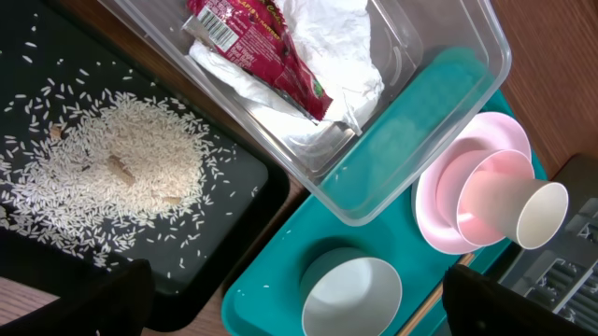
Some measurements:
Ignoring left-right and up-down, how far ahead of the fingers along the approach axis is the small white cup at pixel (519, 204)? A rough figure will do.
19 centimeters
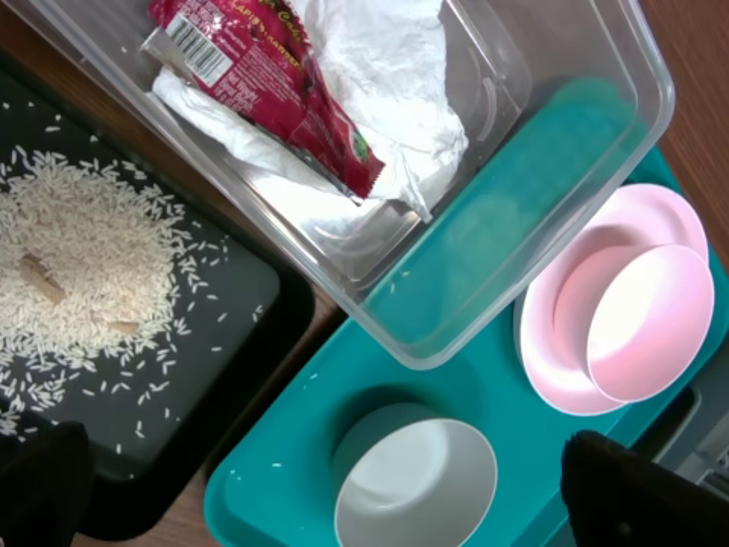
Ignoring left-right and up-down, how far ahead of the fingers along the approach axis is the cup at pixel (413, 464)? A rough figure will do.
20 centimeters
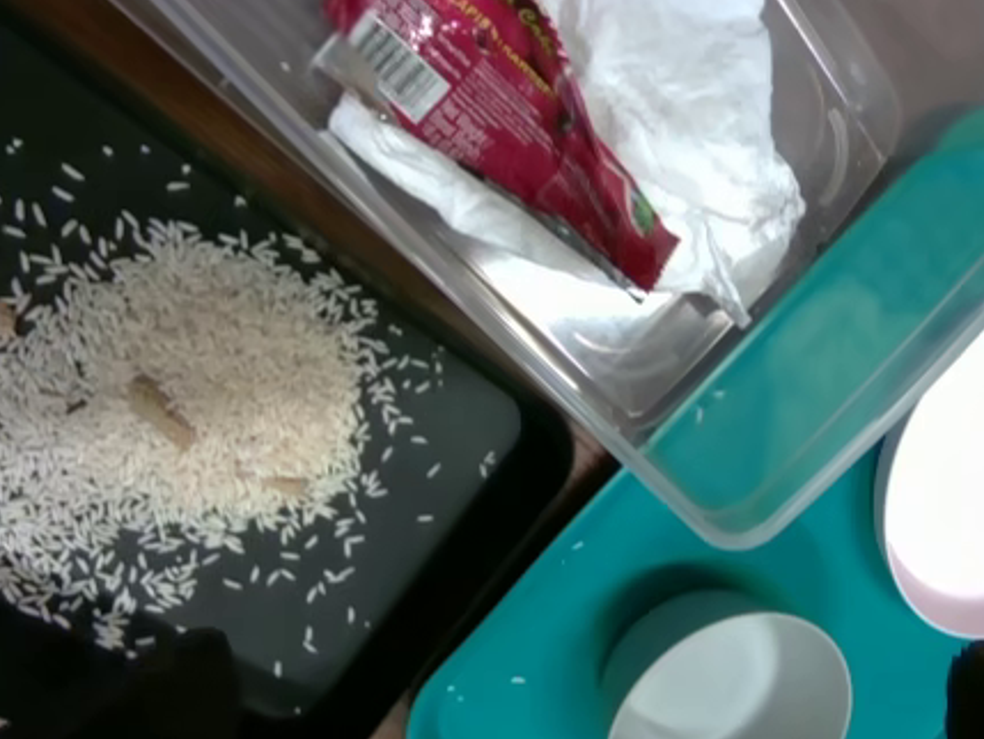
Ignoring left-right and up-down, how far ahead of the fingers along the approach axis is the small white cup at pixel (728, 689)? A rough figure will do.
20 centimeters
